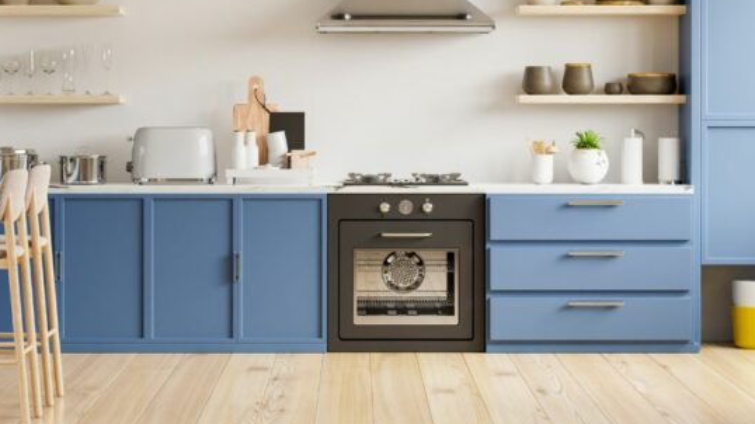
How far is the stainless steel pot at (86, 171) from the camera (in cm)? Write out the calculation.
Edge pixels: (58, 169), (106, 169)
Real size ≈ 23.7 cm
Size in pixels = 106 − 58 = 48 px
Focal length ≈ 1320 px
Distance = focal length × real size / size in pixels = 1320 × 23.7 / 48 = 651.8 cm
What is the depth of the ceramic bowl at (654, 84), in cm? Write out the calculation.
Edge pixels: (625, 83), (677, 83)
Real size ≈ 26.1 cm
Size in pixels = 677 − 625 = 52 px
Distance = focal length × real size / size in pixels = 1320 × 26.1 / 52 = 662.5 cm
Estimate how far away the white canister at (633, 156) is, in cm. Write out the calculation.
Edge pixels: (633, 128), (631, 185)
Real size ≈ 28.6 cm
Size in pixels = √((633 − 631)² + (185 − 128)²) = 57 px
Distance = focal length × real size / size in pixels = 1320 × 28.6 / 57 = 662.3 cm
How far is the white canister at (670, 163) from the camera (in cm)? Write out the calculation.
Edge pixels: (668, 136), (668, 184)
Real size ≈ 24.0 cm
Size in pixels = 184 − 136 = 48 px
Distance = focal length × real size / size in pixels = 1320 × 24.0 / 48 = 660.0 cm
